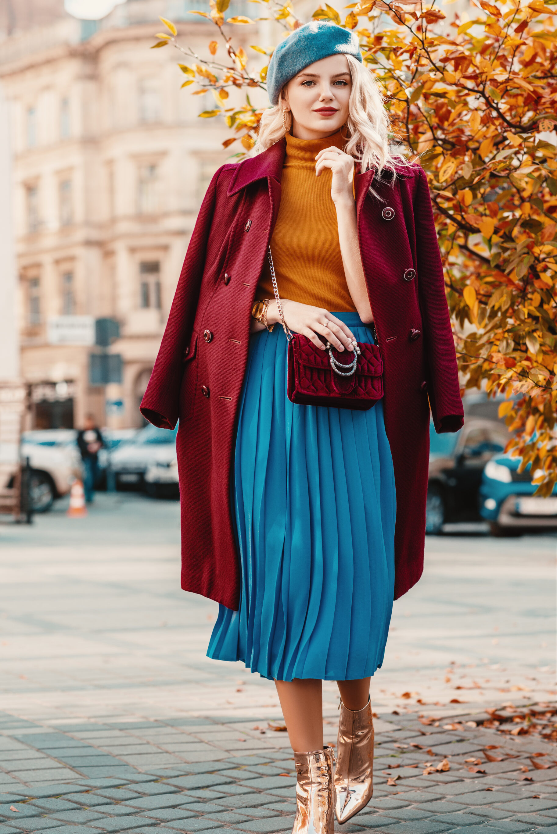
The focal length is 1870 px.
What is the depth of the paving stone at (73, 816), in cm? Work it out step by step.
Edge pixels: (50, 817), (104, 815)
Real size ≈ 15.5 cm
Size in the image = √((104 − 50)² + (817 − 815)²) = 54 px
Depth = focal length × real size / size in the image = 1870 × 15.5 / 54 = 536.8 cm
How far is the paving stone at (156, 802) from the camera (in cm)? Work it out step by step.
Edge pixels: (128, 804), (192, 798)
Real size ≈ 19.7 cm
Size in the image = √((192 − 128)² + (804 − 798)²) = 64 px
Depth = focal length × real size / size in the image = 1870 × 19.7 / 64 = 575.6 cm
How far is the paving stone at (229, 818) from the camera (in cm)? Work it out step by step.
Edge pixels: (201, 819), (251, 819)
Real size ≈ 14.8 cm
Size in the image = 251 − 201 = 50 px
Depth = focal length × real size / size in the image = 1870 × 14.8 / 50 = 553.5 cm
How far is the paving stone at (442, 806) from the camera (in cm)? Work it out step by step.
Edge pixels: (419, 808), (465, 806)
Real size ≈ 14.1 cm
Size in the image = √((465 − 419)² + (808 − 806)²) = 46 px
Depth = focal length × real size / size in the image = 1870 × 14.1 / 46 = 573.2 cm
